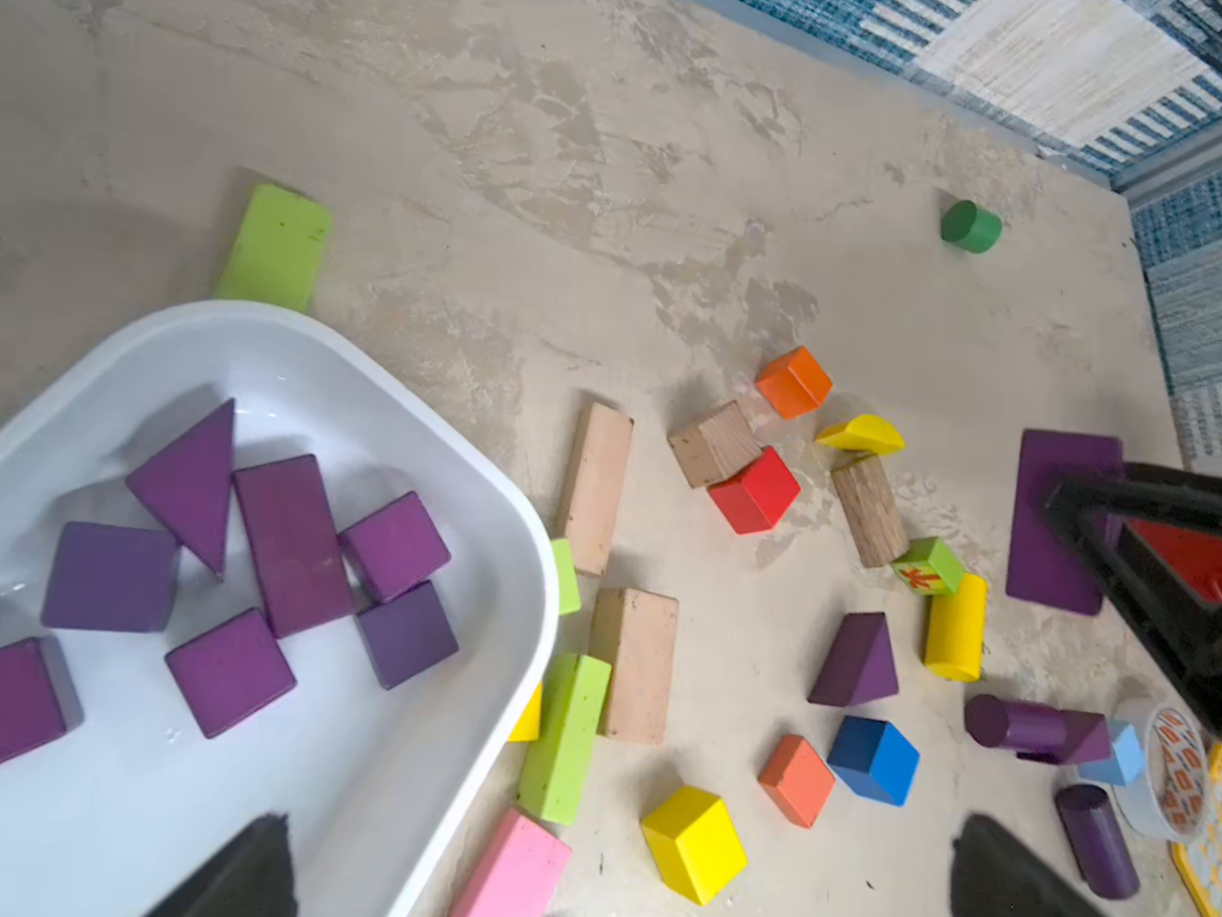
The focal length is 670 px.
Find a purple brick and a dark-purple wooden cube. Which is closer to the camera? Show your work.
Purple brick: pixel (233, 670), depth ≈ 21.7 cm
Dark-purple wooden cube: pixel (408, 632), depth ≈ 25.9 cm
Compare the depths: 21.7 < 25.9
Closer to the camera: purple brick
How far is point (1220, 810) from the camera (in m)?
0.517
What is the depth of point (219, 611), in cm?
24.2
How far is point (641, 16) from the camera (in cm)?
39.1
